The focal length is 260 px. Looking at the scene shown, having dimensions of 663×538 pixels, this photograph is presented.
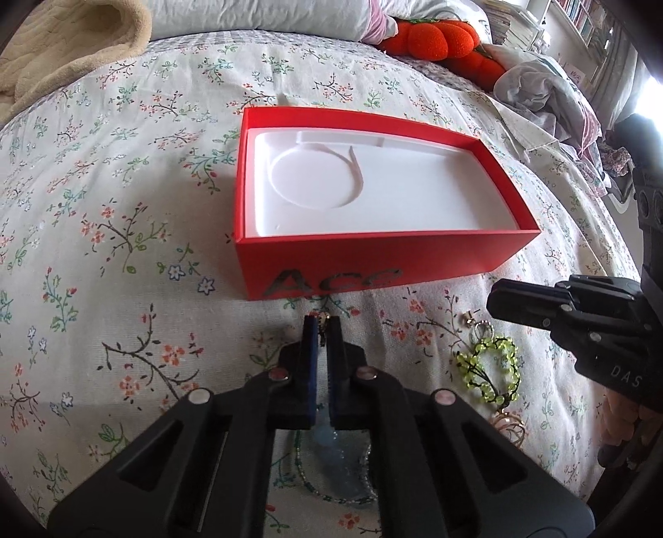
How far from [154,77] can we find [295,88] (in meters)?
0.19

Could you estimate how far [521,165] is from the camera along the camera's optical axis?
12.09 inches

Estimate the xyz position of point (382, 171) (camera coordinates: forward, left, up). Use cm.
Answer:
(14.3, -3.7, 5.4)

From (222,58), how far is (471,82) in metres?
0.71

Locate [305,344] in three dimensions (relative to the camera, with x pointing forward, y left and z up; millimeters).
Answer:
(95, 6, -32)

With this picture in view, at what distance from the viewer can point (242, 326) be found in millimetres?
120

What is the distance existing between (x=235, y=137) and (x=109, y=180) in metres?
0.12

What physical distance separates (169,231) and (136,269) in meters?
0.03

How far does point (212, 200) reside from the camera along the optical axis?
15.0 centimetres

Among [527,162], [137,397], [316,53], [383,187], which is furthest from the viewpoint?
[527,162]

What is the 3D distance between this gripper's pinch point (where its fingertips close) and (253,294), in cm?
3.8

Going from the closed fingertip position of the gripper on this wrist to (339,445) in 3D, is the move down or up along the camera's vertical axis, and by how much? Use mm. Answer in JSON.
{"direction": "down", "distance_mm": 52}

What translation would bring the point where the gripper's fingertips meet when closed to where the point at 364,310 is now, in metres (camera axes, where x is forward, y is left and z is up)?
(0.006, -0.024, 0.008)

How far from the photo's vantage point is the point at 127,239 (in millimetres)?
123

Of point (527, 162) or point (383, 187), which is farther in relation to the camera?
point (527, 162)

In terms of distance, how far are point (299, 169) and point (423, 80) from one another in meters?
0.40

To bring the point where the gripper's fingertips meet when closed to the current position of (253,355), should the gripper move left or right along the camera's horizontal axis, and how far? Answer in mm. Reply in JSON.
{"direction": "left", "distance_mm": 32}

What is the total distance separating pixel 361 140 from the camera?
14.8 centimetres

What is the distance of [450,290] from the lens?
0.15 metres

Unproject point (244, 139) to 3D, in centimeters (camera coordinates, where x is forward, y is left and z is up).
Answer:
(10.5, 3.5, 5.6)

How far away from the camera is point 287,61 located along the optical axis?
26.3 cm

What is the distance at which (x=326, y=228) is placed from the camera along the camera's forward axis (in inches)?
4.58

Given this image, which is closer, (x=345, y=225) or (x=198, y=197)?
(x=345, y=225)

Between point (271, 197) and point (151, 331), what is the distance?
3.54 inches

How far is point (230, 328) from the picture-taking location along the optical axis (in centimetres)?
11.8

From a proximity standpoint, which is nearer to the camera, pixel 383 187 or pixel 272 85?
pixel 383 187

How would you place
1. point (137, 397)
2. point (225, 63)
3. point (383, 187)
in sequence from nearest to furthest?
1. point (137, 397)
2. point (383, 187)
3. point (225, 63)
